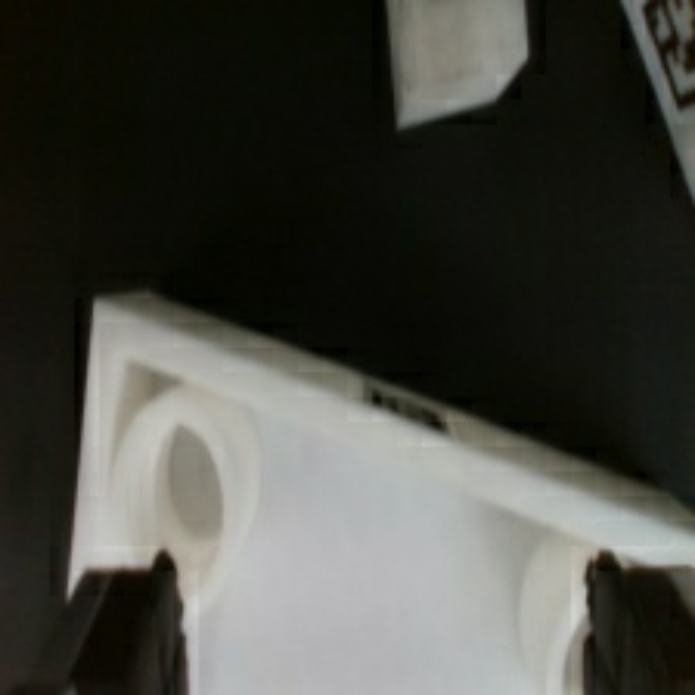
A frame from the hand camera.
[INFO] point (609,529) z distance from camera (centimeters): 12
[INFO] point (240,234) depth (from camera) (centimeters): 15
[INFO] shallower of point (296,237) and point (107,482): point (107,482)
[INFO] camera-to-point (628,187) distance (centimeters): 15
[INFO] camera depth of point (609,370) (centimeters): 15
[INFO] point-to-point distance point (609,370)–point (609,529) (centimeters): 4
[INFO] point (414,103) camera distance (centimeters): 13
